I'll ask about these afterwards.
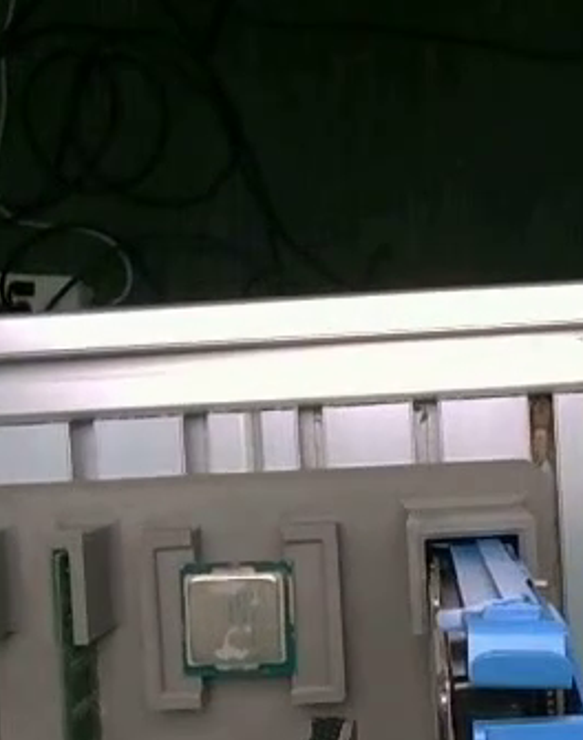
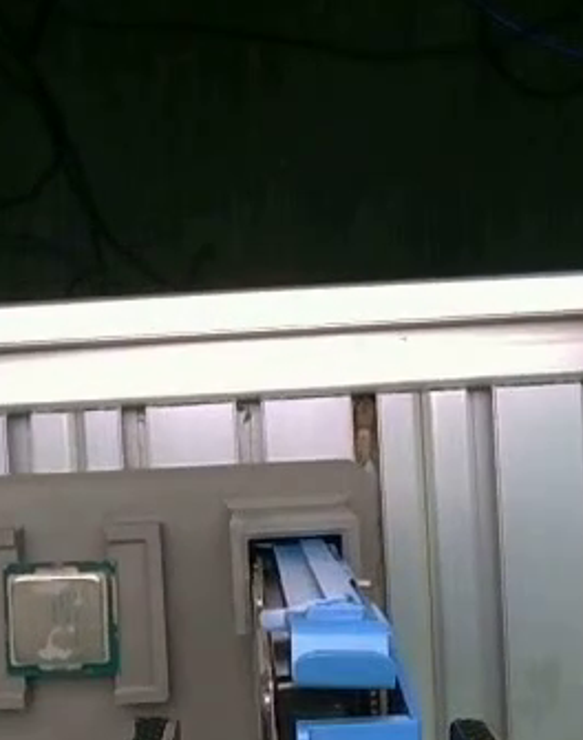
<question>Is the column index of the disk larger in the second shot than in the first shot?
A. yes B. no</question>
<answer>B.</answer>
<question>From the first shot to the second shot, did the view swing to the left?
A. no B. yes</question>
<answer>A.</answer>
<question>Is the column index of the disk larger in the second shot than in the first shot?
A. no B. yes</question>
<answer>A.</answer>
